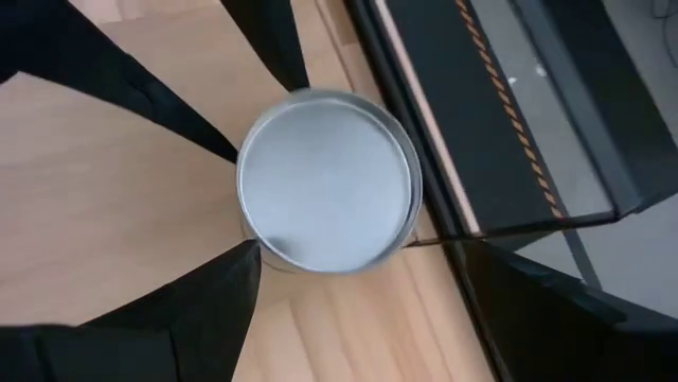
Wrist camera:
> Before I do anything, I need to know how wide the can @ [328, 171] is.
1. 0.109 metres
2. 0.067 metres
2
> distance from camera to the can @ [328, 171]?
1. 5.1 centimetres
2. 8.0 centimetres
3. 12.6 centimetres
3
